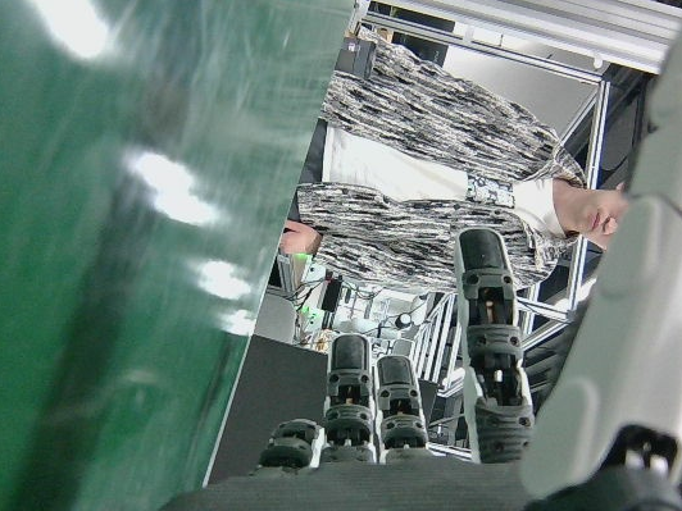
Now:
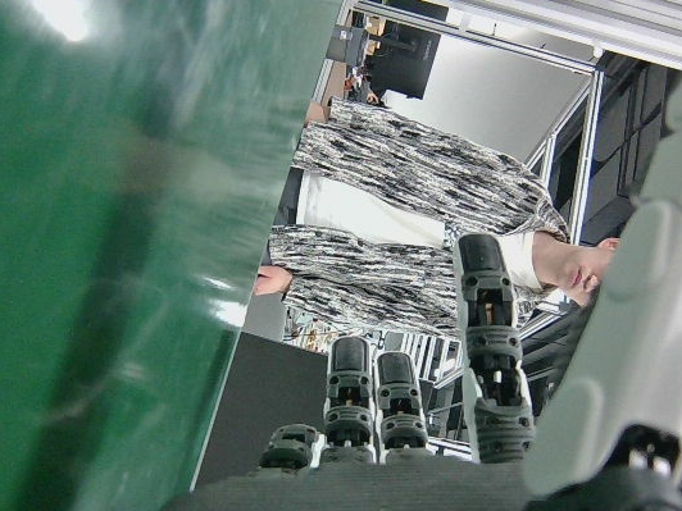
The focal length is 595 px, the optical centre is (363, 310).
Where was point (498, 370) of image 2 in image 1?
moved
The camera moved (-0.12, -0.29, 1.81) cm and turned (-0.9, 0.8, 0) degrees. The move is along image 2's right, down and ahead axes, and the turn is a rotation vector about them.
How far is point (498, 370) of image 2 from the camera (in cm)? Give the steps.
Same point in image 1: it moved, so can't triangulate
Depth by eye ≈ 19.8 cm
